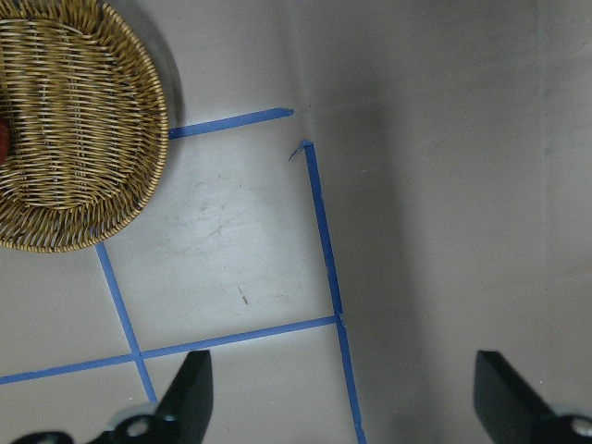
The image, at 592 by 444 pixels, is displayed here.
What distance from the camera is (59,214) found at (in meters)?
0.429

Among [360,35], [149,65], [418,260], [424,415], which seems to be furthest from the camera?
[424,415]

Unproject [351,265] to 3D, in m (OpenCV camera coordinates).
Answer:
(0.055, 0.049, 0.466)

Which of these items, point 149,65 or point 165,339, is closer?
point 149,65

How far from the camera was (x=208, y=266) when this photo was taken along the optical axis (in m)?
0.459

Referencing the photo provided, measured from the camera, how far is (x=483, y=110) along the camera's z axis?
0.427m

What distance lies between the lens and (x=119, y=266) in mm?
454

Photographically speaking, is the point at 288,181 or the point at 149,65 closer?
the point at 149,65

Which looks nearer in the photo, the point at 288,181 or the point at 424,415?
the point at 288,181

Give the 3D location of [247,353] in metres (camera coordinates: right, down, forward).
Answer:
(-0.060, 0.152, 0.490)

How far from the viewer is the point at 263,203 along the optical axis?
0.443 metres

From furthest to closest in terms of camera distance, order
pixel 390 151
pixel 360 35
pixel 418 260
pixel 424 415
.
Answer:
pixel 424 415 > pixel 418 260 > pixel 390 151 > pixel 360 35

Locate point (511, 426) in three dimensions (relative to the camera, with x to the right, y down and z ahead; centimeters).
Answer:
(5.9, 5.8, 11.9)

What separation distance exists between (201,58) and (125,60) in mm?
67

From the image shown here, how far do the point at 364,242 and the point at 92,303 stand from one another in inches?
11.94

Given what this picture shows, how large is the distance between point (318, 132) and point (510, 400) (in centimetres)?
33.8

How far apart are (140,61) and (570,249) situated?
48.2 centimetres

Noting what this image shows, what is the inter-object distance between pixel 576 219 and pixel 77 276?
541 mm

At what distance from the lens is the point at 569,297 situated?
0.489 metres

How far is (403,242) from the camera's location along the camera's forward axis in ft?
1.515

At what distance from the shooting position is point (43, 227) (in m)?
0.422

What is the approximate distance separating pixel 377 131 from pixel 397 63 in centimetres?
6.6

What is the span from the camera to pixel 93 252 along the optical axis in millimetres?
449
